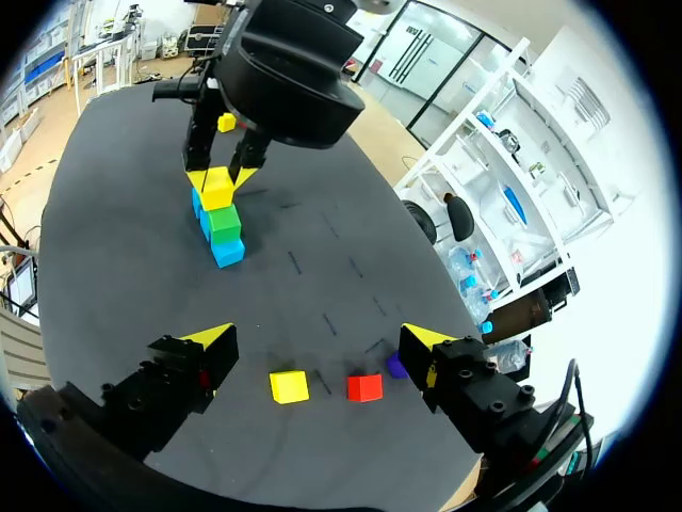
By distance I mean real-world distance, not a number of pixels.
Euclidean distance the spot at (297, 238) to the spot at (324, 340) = 140mm
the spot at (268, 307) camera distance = 244mm
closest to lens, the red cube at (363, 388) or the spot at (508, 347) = The red cube at (363, 388)
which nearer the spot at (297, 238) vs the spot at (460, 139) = The spot at (297, 238)
